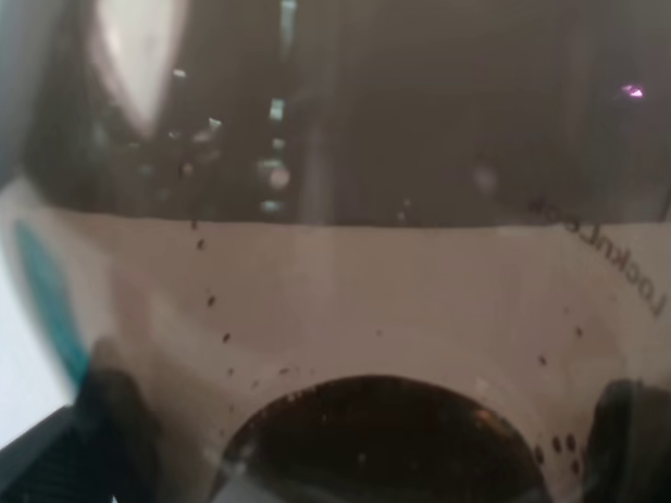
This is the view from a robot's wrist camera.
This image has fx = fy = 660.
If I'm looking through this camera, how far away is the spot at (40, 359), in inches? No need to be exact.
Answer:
Depth: 10 in.
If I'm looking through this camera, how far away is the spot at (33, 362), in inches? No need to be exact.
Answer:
Depth: 10 in.
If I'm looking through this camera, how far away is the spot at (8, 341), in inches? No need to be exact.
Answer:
Depth: 11 in.
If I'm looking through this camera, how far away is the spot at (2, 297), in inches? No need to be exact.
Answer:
Depth: 11 in.
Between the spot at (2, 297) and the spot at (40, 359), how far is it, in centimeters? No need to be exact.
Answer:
I get 4 cm.
